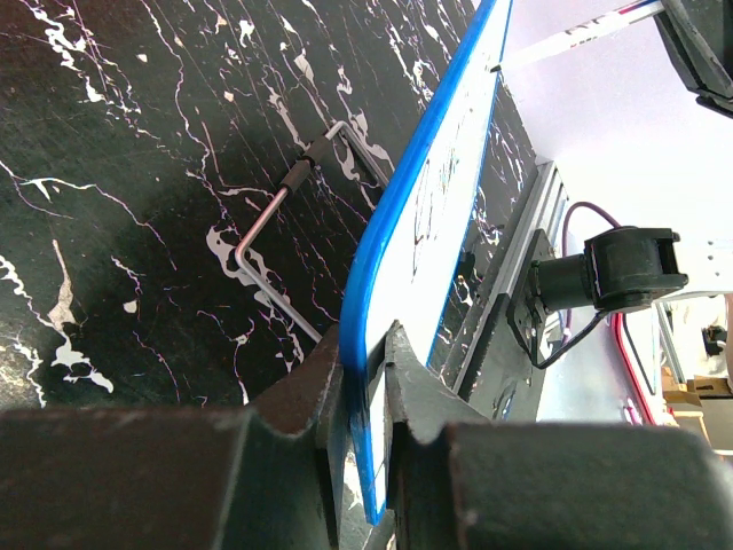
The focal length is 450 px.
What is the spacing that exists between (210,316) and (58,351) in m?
0.07

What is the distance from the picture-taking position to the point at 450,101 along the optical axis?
14.6 centimetres

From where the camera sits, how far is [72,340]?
0.569ft

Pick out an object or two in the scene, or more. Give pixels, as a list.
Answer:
- bent metal wire [262,219]

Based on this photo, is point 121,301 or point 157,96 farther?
point 157,96

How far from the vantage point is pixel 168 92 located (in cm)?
22.7

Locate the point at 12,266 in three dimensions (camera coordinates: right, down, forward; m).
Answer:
(-0.132, -0.005, 0.163)

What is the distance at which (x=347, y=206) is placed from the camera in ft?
1.05

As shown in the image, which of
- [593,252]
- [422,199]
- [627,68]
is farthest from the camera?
[627,68]

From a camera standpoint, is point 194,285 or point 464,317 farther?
point 464,317

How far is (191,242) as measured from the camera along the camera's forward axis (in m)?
0.22

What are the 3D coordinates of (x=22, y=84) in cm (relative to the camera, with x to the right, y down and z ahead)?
(-13.9, -7.8, 17.7)

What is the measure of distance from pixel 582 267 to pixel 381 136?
28.8 cm

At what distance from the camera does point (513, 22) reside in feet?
2.12

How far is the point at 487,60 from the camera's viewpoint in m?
0.22

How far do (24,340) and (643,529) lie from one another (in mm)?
196

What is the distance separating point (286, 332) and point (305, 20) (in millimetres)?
232

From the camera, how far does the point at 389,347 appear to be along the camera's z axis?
121 millimetres
